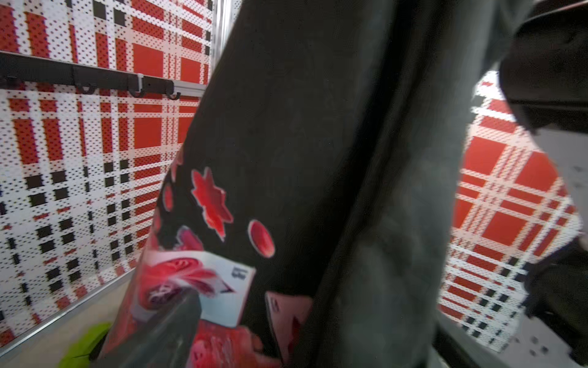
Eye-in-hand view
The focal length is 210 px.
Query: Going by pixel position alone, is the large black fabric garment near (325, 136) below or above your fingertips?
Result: above
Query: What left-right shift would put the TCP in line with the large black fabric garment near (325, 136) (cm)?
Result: right 1.0
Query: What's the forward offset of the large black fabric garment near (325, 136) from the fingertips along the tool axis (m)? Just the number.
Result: 0.008
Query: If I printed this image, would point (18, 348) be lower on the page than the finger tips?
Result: yes
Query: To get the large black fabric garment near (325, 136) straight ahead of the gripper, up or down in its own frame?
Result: up
